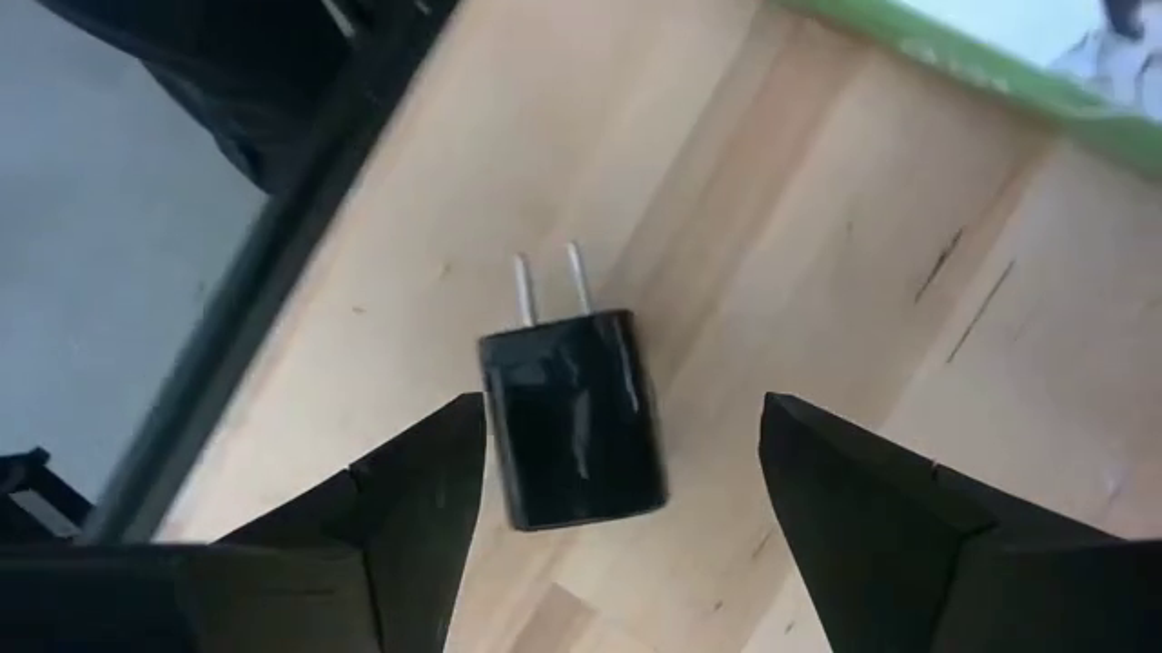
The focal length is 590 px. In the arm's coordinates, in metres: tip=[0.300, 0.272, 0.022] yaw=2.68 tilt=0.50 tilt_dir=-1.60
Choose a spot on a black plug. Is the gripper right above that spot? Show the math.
Black plug: at (572, 418)
Where the gripper would land: (636, 425)
Error right in the picture: about -0.012 m
Error up in the picture: about 0.002 m
Picture right, in the arm's axes = (cos(yaw), sin(yaw)) = (cos(2.68), sin(2.68)) = (-0.895, 0.445)
Picture up, in the arm's axes = (-sin(yaw), cos(yaw)) = (-0.445, -0.895)
Move = error right * picture right + error up * picture up = -0.012 * (-0.895, 0.445) + 0.002 * (-0.445, -0.895) = (0.010, -0.007) m
New position = tip + move = (0.300, 0.272) + (0.010, -0.007) = (0.310, 0.265) m
Length of the move = sqrt(0.010^2 + (-0.007)^2) = 0.012 m
Lined up (within 0.02 m)? 0.012 < 0.02, so yes
